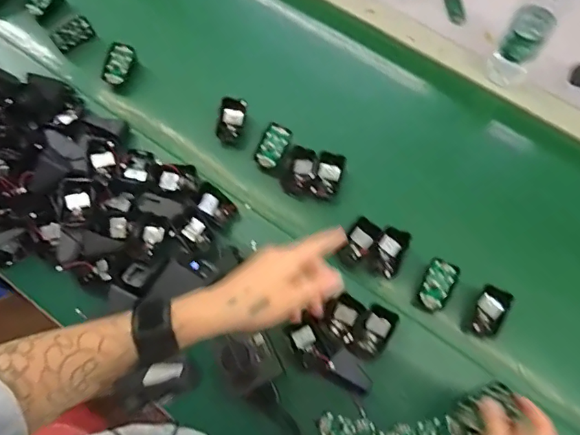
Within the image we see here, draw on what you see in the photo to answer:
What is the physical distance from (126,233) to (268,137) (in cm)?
26.0

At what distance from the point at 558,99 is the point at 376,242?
1.306 feet

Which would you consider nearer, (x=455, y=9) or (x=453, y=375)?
(x=453, y=375)

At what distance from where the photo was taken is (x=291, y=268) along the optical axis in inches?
17.69

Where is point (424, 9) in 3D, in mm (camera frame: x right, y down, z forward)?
(245, -379, 848)

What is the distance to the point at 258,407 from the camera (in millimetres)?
629

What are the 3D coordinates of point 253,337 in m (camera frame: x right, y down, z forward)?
(-0.048, 0.158, 0.621)

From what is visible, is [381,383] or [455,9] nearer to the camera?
[381,383]

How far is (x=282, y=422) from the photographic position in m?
0.606

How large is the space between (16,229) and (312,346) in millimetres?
462

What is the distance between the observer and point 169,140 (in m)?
0.778

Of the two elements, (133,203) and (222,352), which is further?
(133,203)

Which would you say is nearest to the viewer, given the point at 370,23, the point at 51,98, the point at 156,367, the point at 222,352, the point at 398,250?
the point at 156,367

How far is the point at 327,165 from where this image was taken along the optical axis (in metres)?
0.730

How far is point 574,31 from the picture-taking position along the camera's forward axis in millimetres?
793

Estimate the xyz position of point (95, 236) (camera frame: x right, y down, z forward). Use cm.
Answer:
(-27.9, 2.7, 68.8)

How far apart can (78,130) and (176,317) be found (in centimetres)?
47.0

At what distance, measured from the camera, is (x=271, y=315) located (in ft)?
1.424

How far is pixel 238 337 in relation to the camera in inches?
24.23

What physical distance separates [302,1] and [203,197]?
0.433 meters

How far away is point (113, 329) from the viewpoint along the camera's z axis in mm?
420

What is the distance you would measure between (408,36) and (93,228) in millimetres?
614

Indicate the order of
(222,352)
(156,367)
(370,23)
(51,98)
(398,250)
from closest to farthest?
(156,367) → (222,352) → (398,250) → (51,98) → (370,23)
